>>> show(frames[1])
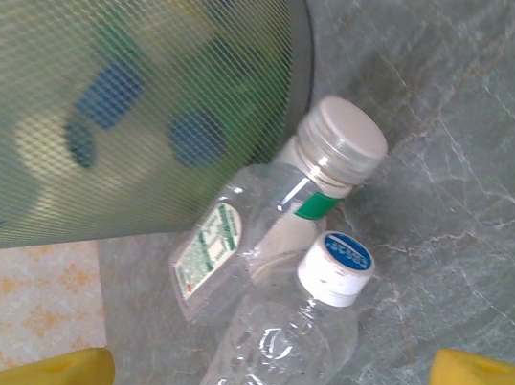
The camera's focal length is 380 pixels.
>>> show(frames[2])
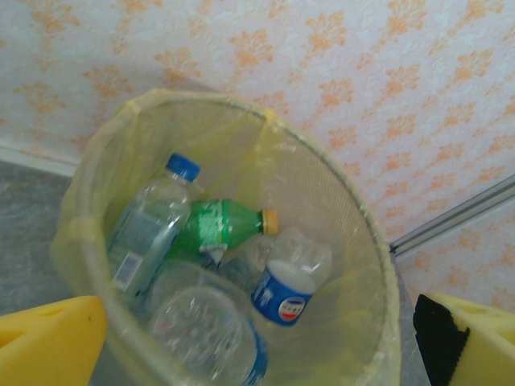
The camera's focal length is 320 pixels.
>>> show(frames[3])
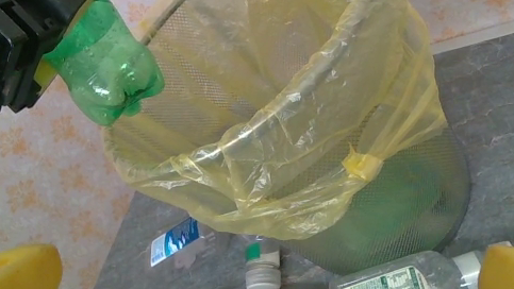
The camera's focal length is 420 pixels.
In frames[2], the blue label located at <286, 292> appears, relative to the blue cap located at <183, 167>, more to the right.
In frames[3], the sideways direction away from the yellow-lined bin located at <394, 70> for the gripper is left.
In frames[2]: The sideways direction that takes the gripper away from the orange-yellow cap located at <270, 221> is left.
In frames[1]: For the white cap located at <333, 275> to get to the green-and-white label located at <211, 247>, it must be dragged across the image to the left.
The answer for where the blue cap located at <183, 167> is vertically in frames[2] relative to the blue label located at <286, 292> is up.
